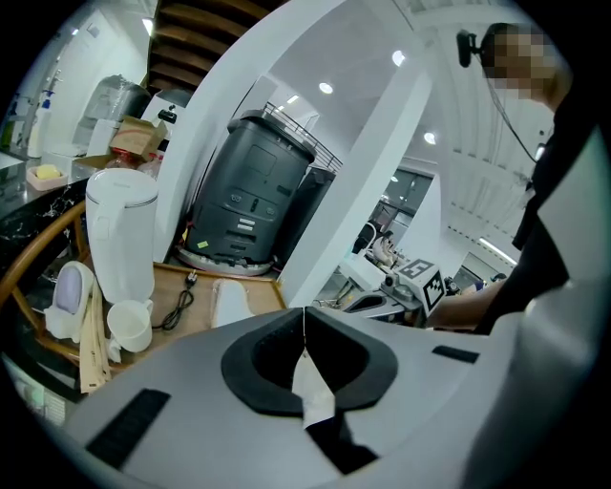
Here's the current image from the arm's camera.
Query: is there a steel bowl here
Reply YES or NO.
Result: NO
Query: Along the viewing direction, how far away is the dark machine @ [246, 195]? (Unit: inches) Roughly is fine. Answer none if you can't see it.
Result: approximately 30 in
